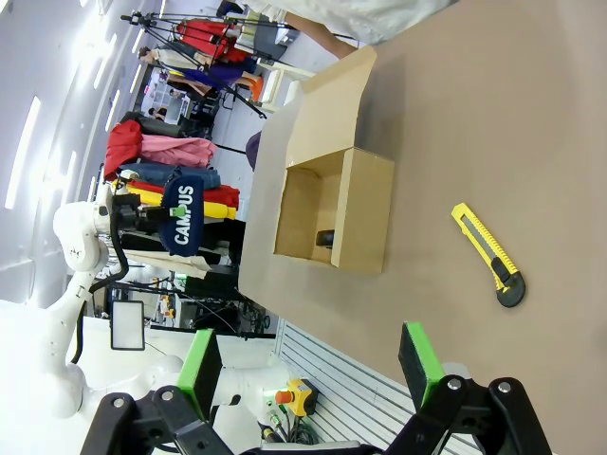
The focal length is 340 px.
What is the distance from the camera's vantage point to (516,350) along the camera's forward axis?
304mm

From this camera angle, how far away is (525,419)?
0.07 metres

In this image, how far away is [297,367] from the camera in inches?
38.01

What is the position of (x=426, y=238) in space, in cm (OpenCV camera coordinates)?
(16.8, 0.5, 45.2)

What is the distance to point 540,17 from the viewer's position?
0.964ft

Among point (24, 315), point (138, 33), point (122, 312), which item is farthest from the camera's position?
point (138, 33)

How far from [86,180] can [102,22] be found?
2979 millimetres

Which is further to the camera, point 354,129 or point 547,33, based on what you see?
point 354,129

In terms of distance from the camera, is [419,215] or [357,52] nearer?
[419,215]

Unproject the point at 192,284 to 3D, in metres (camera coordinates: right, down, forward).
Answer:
(-0.948, 0.422, 2.774)

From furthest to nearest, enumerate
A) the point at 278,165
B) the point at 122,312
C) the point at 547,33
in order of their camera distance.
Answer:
the point at 122,312
the point at 278,165
the point at 547,33

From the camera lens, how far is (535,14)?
30.0cm

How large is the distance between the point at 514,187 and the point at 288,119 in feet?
2.42

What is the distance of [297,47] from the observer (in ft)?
11.16

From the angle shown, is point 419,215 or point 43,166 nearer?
point 419,215

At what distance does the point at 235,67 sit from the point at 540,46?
4.30m

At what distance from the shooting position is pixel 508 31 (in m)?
0.34

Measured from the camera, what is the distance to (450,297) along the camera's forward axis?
40.1cm

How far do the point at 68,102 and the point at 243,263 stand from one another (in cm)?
409.1

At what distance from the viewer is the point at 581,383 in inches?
8.92

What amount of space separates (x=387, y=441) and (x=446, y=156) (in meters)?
0.55

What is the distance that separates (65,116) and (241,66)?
2415 millimetres

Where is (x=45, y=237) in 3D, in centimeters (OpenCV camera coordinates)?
(-351.0, 3.5, 373.0)
